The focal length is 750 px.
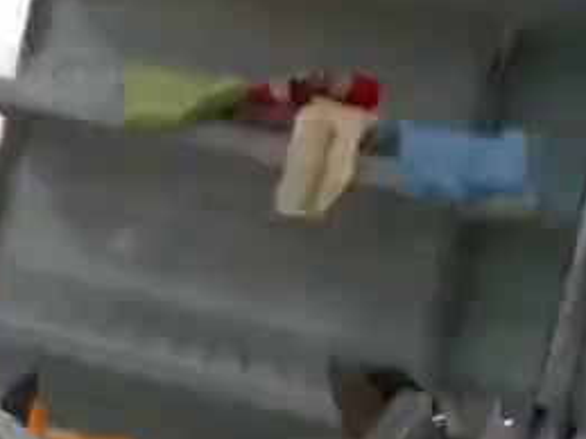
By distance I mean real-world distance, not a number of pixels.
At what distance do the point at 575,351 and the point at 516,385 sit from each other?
3.98 inches

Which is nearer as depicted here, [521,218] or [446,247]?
[521,218]

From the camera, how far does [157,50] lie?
1.479m

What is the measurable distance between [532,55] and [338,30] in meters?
0.362

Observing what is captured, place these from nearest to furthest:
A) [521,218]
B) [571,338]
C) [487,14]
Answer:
[571,338] → [521,218] → [487,14]

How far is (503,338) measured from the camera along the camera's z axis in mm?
1217

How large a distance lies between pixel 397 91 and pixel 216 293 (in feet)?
1.731

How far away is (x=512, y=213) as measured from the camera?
4.042 ft

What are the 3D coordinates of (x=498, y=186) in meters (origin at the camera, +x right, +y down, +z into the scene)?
(0.296, -0.048, 1.171)

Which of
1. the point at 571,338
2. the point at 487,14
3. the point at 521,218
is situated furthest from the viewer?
the point at 487,14

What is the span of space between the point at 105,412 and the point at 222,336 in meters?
0.480

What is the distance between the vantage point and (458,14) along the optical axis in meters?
1.501

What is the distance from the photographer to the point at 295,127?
3.692 ft

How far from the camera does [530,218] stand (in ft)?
3.961

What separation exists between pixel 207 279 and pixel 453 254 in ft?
1.576

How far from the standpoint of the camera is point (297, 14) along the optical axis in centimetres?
148.9

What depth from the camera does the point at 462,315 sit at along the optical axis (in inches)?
55.77

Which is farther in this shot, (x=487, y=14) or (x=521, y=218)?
(x=487, y=14)

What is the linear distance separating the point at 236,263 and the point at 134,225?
219 millimetres

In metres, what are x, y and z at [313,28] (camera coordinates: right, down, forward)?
(0.033, -0.373, 1.493)

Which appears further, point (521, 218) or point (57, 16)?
point (57, 16)

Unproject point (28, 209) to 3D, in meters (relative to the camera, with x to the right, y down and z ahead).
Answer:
(-0.544, -0.021, 1.477)

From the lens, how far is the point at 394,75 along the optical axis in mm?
1506
